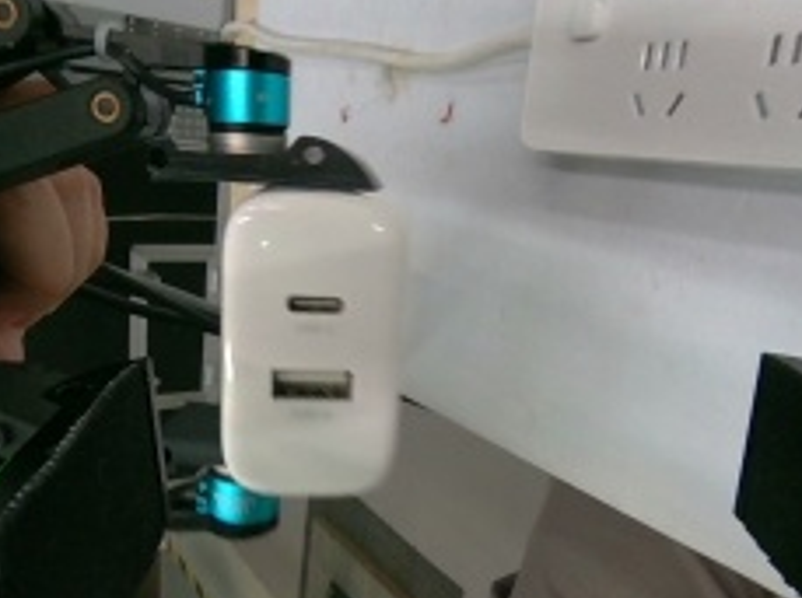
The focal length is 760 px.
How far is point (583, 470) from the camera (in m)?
0.315
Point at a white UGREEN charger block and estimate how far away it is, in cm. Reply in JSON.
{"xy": [313, 243], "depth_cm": 11.1}
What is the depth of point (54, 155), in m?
0.136
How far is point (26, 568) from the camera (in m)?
0.069
